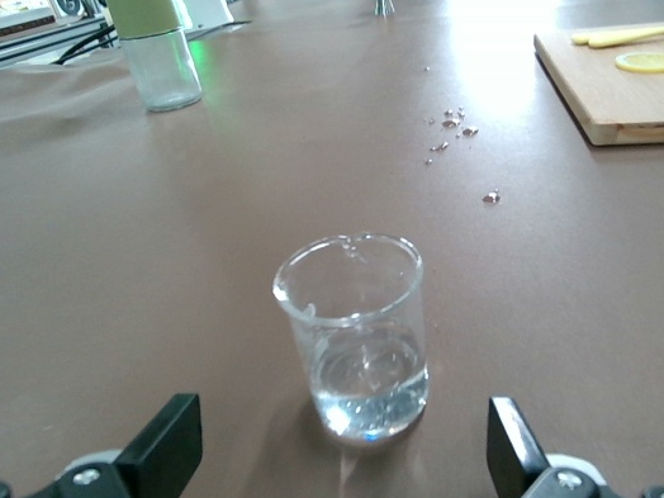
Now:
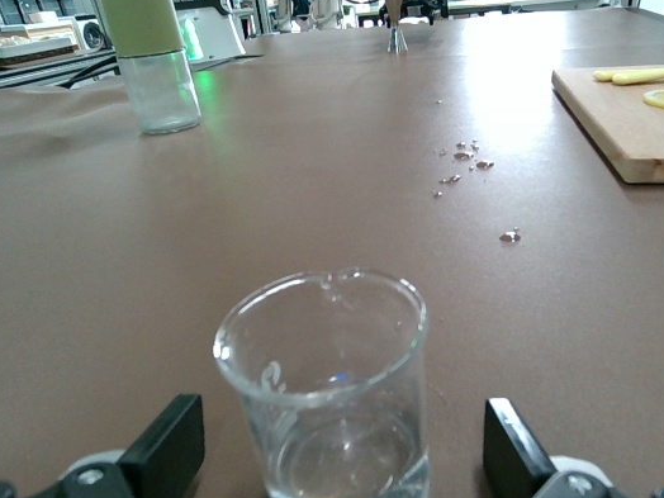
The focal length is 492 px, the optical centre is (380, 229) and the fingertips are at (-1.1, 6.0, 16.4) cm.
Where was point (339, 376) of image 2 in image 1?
[360, 310]
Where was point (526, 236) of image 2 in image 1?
[505, 196]
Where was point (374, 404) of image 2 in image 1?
[385, 333]
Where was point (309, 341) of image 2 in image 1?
[337, 288]
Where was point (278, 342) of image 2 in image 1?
[314, 290]
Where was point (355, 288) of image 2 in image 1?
[368, 247]
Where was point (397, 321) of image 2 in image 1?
[400, 271]
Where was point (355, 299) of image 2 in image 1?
[368, 255]
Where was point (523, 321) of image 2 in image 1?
[501, 267]
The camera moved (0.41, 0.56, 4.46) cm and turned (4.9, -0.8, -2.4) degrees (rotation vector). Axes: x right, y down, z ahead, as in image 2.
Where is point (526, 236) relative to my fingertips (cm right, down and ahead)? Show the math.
Same point in image 1: (505, 196)
Lens distortion: small, but the parallax is too slight for a reliable depth
Estimated depth ~ 26.8 cm
Right of the camera = (x - centre x) * depth / focal length = (526 - 380) * 26.8 / 492 = 8.0 cm
Down from the camera = (y - centre y) * depth / focal length = (236 - 229) * 26.8 / 492 = 0.4 cm
Offset = (right, down, depth) - fingertips = (8.0, 0.4, 26.8) - (-1.1, 6.0, 16.4) = (9.1, -5.6, 10.4) cm
Between the fingers? no
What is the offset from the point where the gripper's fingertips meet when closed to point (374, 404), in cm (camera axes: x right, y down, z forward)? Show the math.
Same point in image 1: (385, 333)
Lens distortion: small
Without the rotation = (385, 333) rotated by (-4.9, 0.8, 2.4) degrees = (387, 378)
Disparity in y = 378 - 404 = -26 px
Pixels from centre = 378 - 229 = 149 px
Depth = (focal length * move down - pixels from centre * move ahead) / disparity = (492 * 0.56 - 149 * 4.46) / (-26) = (275.52 - 664.54) / (-26) = -389.02 / (-26) = 15.0 cm
Right of the camera = (x - centre x) * depth / focal length = (374 - 380) * 15.0 / 492 = -0.2 cm
Down from the camera = (y - centre y) * depth / focal length = (404 - 229) * 15.0 / 492 = 5.3 cm
Offset = (right, down, depth) - fingertips = (-0.2, 5.3, 15.0) - (-1.1, 6.0, 16.4) = (0.9, -0.7, -1.4) cm
Between the fingers? yes
